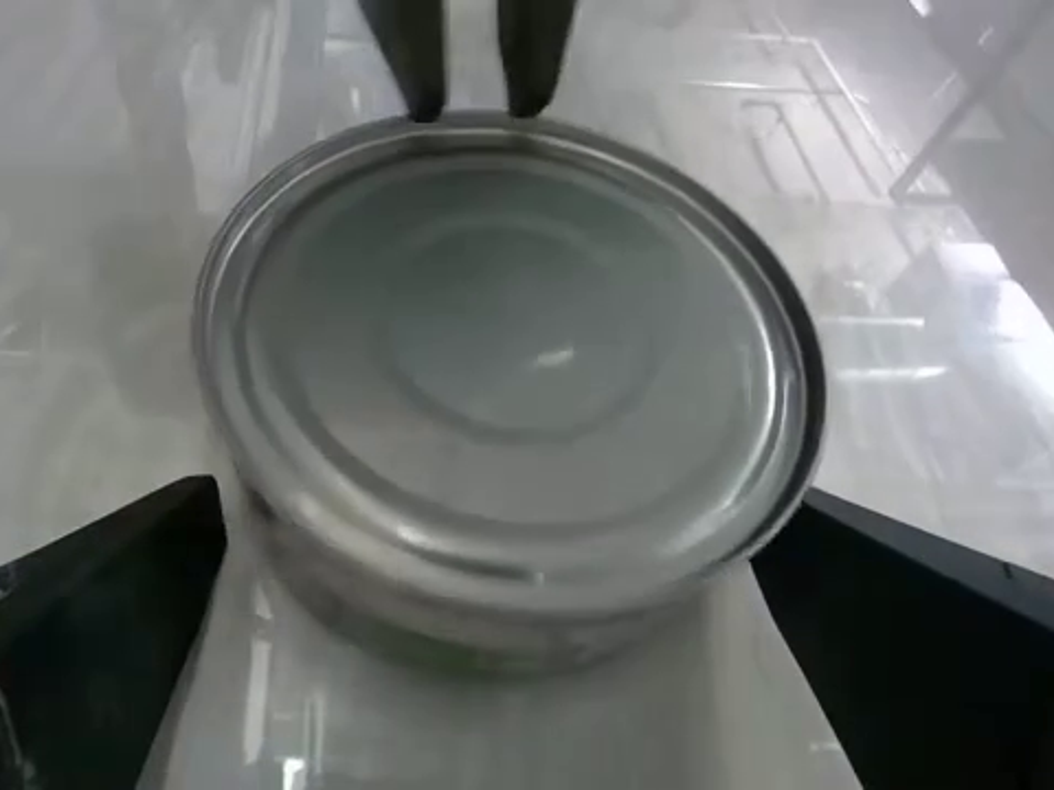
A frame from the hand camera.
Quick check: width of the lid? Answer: ~80 millimetres.
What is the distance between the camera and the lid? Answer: ~94 millimetres.
